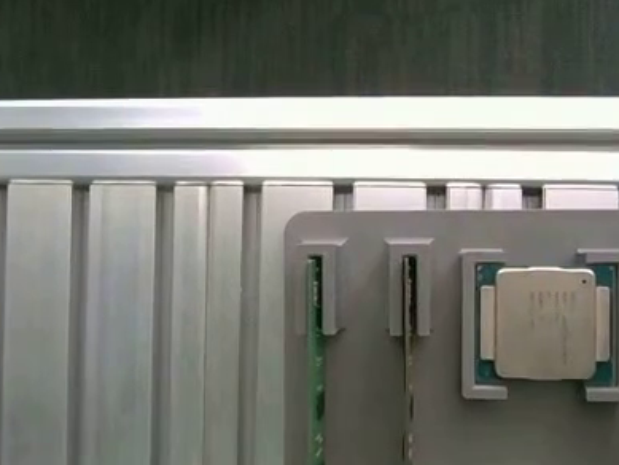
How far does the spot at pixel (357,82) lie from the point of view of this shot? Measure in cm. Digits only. 112
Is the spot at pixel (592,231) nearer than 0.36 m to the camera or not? yes
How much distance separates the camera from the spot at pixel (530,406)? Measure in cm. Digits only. 25
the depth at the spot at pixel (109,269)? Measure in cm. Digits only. 28
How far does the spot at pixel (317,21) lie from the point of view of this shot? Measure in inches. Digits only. 45
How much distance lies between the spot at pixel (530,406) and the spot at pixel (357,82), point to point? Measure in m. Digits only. 0.93
